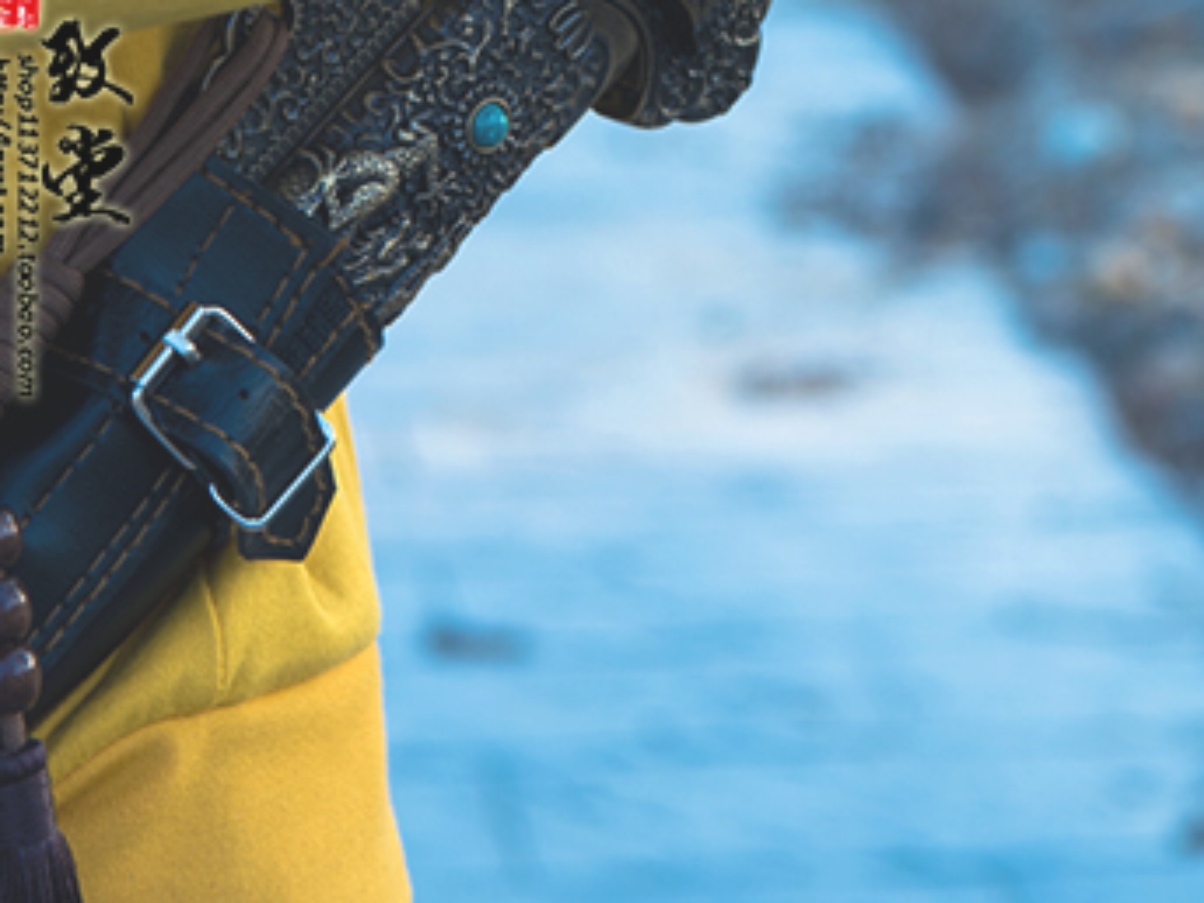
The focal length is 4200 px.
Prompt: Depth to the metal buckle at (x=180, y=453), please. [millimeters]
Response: Estimated at 1060mm.

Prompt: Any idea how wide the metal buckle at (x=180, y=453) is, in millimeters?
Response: It's about 35mm across.

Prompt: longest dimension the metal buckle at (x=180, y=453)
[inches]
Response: 2.1in end to end.

